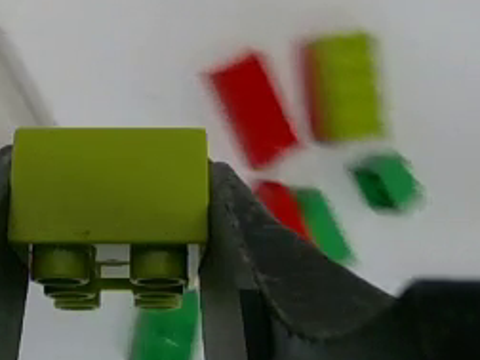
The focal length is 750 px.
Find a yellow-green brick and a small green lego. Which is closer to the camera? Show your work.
Yellow-green brick: at (88, 185), depth ~ 12.4 cm
Small green lego: at (383, 176), depth ~ 44.3 cm
Depths: 12.4 < 44.3
Closer: yellow-green brick
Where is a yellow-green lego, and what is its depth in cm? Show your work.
Location: (341, 61)
Endpoints: (337, 36), (350, 140)
Size in pixels = sqrt((350 - 337)**2 + (140 - 36)**2) = 105 px
Actual size ~ 6.0 cm
Distance = focal length * actual size / size in pixels = 750 * 6.0 / 105 = 42.9 cm
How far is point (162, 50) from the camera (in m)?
0.432
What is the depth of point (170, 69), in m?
0.432
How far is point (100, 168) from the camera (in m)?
0.125
